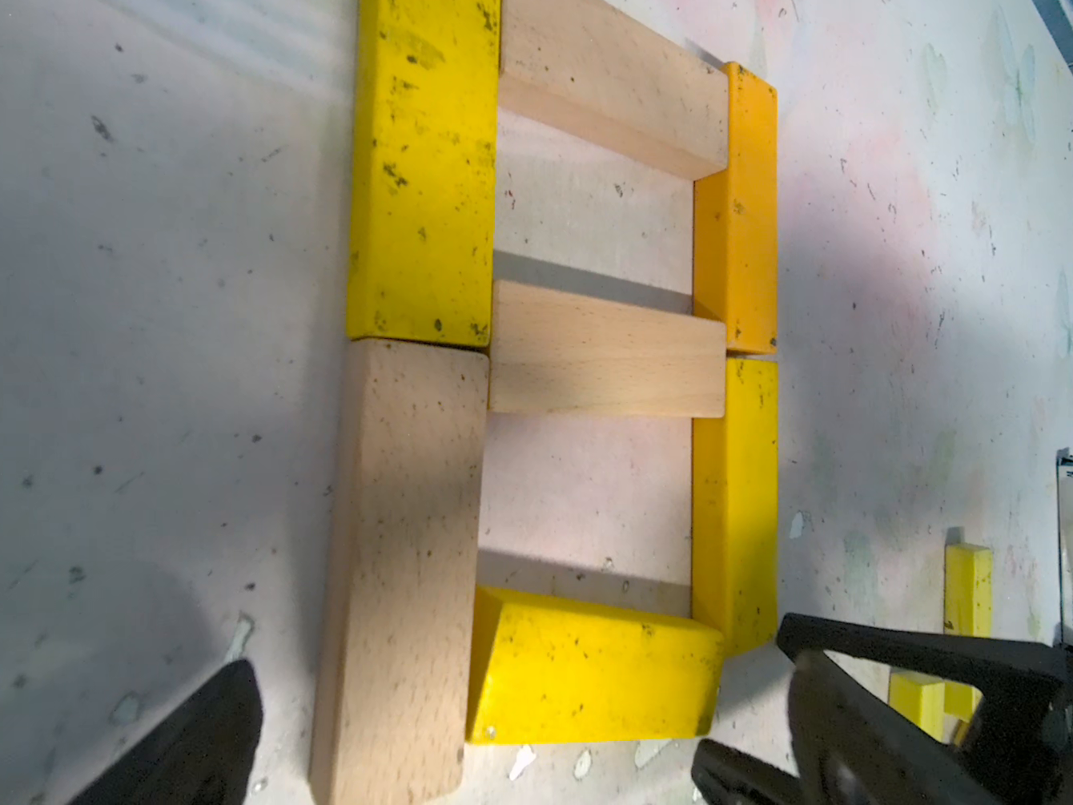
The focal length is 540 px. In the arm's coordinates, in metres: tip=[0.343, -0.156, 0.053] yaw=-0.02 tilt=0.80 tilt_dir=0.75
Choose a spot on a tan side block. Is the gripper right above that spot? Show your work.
Tan side block: pixel (395, 574)
Going straight down, the gripper lands at: (451, 615)
Error right in the image ≈ -0.013 m
Error up in the image ≈ 0.011 m
Image right, in the arm's axes = (cos(yaw), sin(yaw)) = (cos(-0.02), sin(-0.02)) = (1.000, -0.020)
Image up, in the arm's axes = (-sin(yaw), cos(yaw)) = (0.020, 1.000)
Move = error right · image right + error up · image up = -0.013 · (1.000, -0.020) + 0.011 · (0.020, 1.000) = (-0.013, 0.011) m
Target = tip + move = (0.343, -0.156) + (-0.013, 0.011) = (0.330, -0.145) m
Distance to move = √((-0.013)² + 0.011²) = 0.017 m
Lined up (within 0.02 m)? 0.017 < 0.02, so yes
